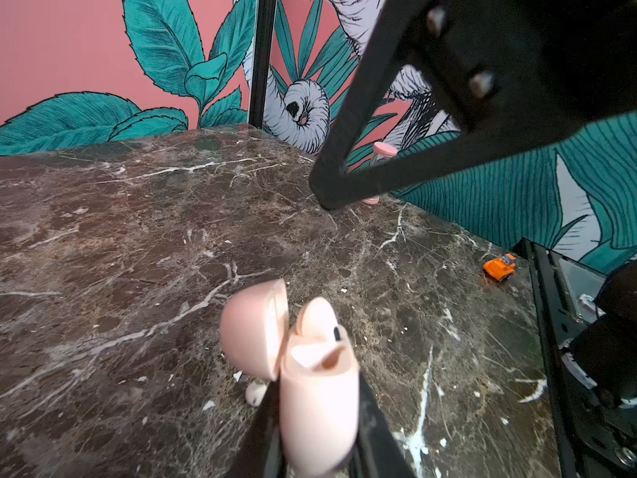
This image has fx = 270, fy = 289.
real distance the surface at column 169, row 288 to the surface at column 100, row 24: 18 in
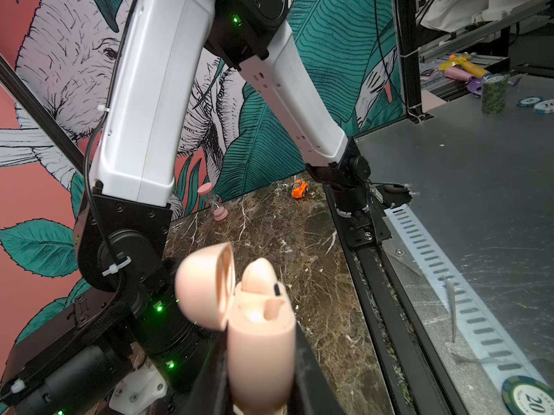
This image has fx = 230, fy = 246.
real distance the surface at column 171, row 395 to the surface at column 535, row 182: 22 in
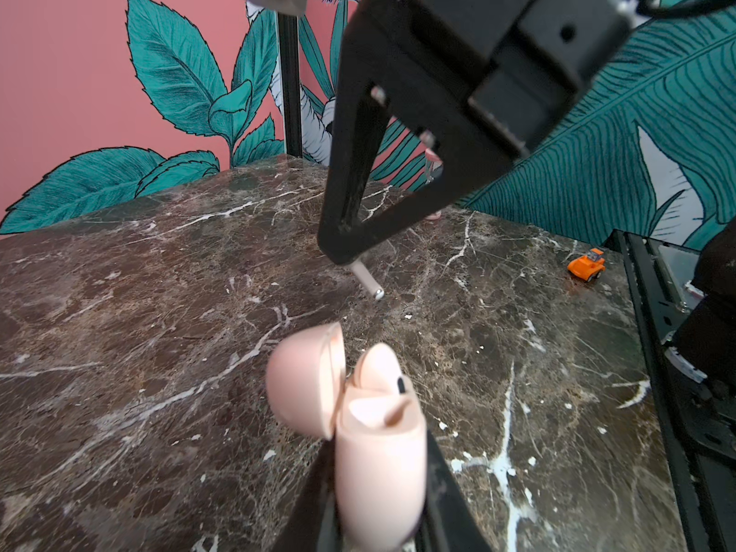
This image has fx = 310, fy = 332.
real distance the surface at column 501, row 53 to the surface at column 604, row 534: 10 in
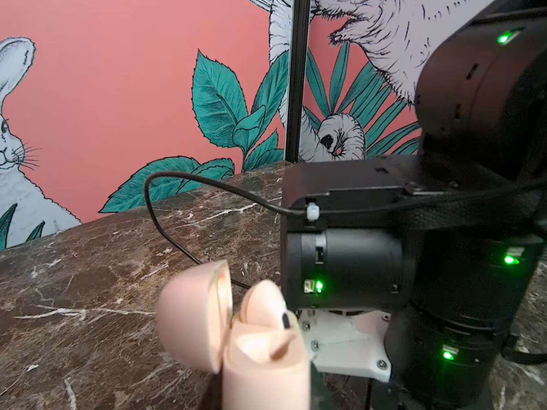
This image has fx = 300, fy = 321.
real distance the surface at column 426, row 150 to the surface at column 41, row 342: 16 in
